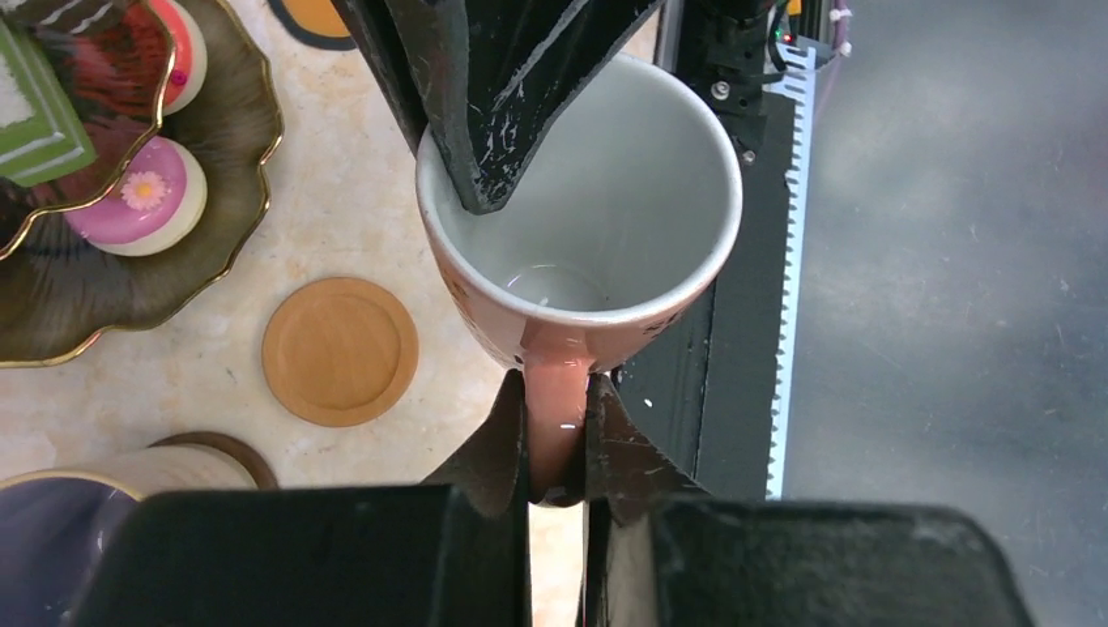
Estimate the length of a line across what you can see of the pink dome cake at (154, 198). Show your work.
True span ≈ 6.7 cm
Opposite edges: (97, 247), (198, 162)
Span in the image = sqrt((198 - 97)^2 + (247 - 162)^2) = 132 px
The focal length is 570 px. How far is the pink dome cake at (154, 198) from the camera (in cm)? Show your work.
Distance from the camera = focal length * true span / span in the image = 570 * 6.7 / 132 = 28.9 cm
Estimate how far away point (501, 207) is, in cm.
14.5
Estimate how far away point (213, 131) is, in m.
0.327
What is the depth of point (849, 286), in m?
0.428
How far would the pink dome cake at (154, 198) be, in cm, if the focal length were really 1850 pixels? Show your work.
Distance from the camera = focal length * true span / span in the image = 1850 * 6.7 / 132 = 93.9 cm
